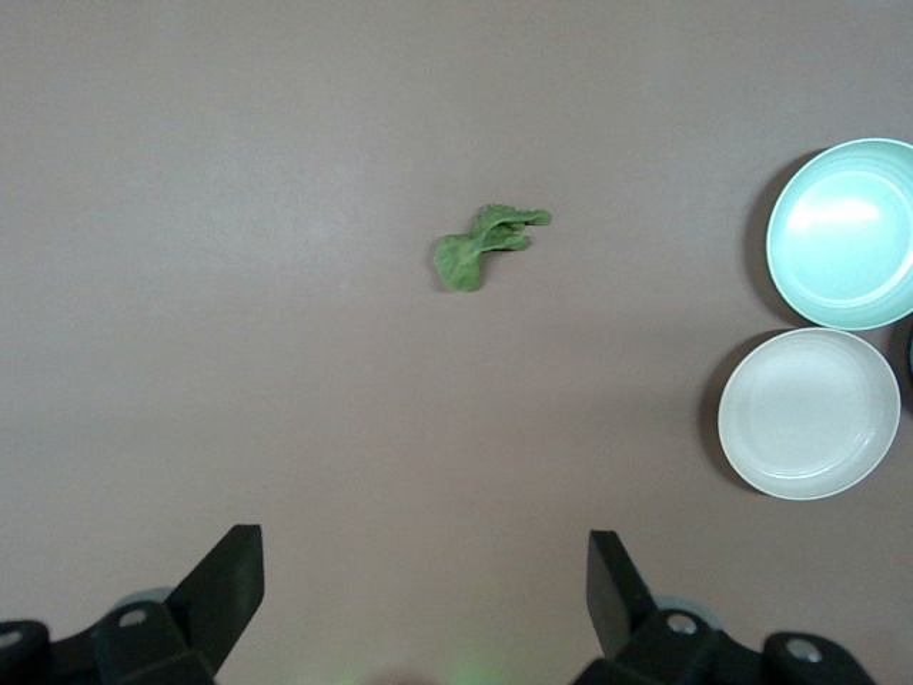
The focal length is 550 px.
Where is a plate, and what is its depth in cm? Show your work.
Pixel: (809, 406)
Opposite edges: (808, 328), (808, 498)
Apparent size = 498 - 328 = 170 px
True size: about 19.6 cm
Depth = focal length * true size / apparent size = 550 * 19.6 / 170 = 63.4 cm
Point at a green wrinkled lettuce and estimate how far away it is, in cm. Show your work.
Pixel: (500, 224)
Opposite edges: (440, 279), (520, 212)
Apparent size = sqrt((520 - 440)^2 + (279 - 212)^2) = 104 px
True size: about 11.1 cm
Depth = focal length * true size / apparent size = 550 * 11.1 / 104 = 58.7 cm
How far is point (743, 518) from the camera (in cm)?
65.5
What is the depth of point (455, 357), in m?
0.64
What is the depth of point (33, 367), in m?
0.65
